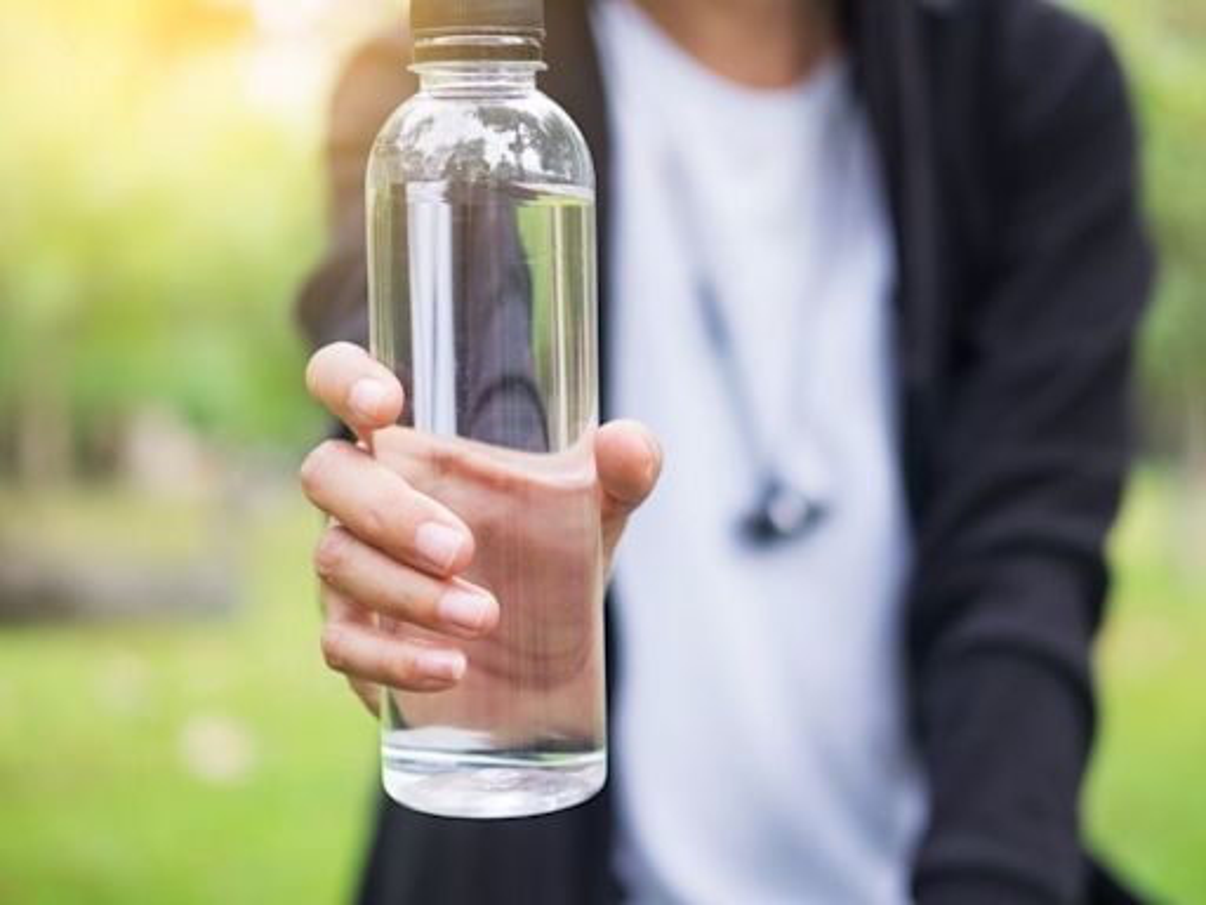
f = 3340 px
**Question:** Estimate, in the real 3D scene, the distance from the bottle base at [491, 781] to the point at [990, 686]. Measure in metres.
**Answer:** Somewhere around 0.377 m.

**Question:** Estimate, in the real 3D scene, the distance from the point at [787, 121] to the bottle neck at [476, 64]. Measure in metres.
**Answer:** Somewhere around 0.488 m.

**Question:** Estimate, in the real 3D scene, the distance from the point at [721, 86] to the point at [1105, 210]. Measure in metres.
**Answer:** Somewhere around 0.168 m.

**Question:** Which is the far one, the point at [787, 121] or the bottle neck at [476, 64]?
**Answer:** The point at [787, 121].

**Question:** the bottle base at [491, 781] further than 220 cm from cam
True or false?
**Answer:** false

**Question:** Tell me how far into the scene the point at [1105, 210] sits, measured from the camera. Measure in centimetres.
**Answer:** It's about 138.6 cm away.

